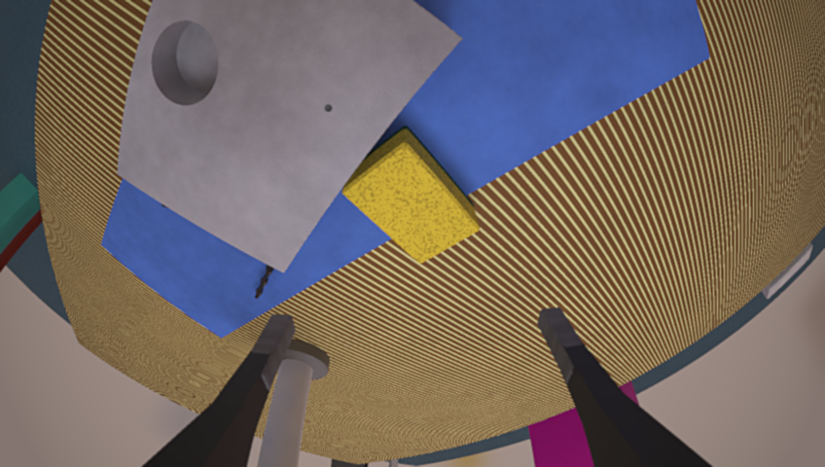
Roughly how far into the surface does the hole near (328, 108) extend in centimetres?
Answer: 0.4 cm
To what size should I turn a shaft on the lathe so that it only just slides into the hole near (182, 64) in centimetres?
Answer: 5.0 cm
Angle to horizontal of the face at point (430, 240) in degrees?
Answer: 0 deg
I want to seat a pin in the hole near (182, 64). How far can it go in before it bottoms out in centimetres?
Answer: 2.6 cm
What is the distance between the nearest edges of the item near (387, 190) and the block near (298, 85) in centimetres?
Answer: 0.4 cm
